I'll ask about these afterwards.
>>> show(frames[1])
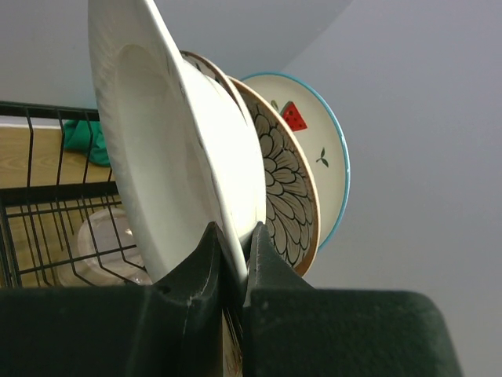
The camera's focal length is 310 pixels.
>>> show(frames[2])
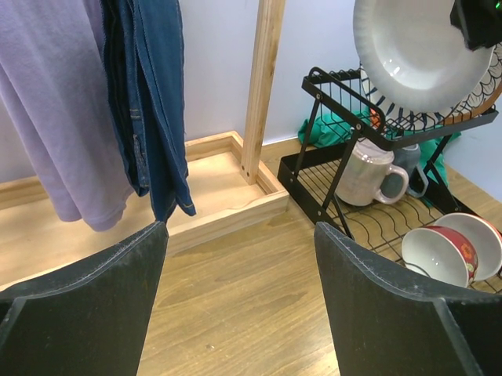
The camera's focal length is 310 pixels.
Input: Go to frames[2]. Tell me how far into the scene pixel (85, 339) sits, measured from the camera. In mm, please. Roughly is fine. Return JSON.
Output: {"value_mm": 78}
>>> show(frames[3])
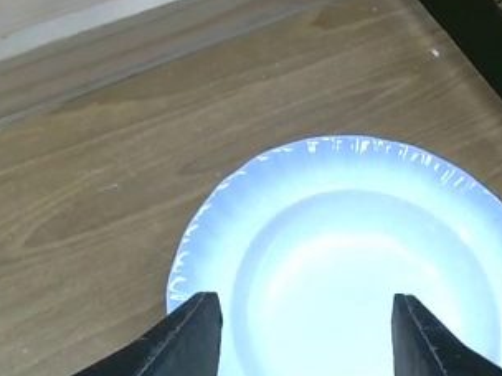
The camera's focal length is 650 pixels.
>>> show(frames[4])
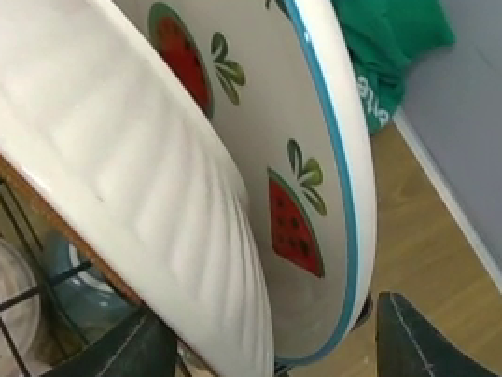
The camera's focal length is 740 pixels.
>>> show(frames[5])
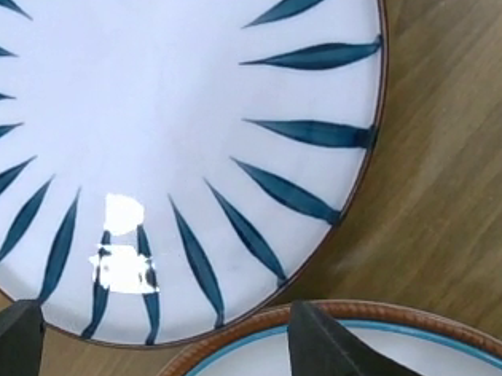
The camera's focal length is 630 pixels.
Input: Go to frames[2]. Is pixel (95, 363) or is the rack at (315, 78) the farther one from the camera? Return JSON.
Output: {"value": "rack at (315, 78)"}
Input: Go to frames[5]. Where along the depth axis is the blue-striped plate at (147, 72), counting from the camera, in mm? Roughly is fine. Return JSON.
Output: {"value_mm": 238}
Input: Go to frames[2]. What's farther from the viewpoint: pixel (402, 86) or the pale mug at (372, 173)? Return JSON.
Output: {"value": "pale mug at (372, 173)"}
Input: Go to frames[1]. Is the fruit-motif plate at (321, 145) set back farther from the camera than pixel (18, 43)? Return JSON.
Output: {"value": false}
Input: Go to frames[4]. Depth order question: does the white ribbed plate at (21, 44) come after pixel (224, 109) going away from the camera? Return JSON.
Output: {"value": false}
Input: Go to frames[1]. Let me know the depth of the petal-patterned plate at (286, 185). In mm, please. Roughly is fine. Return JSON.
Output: {"value_mm": 264}
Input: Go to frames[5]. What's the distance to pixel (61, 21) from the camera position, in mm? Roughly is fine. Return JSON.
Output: {"value_mm": 250}
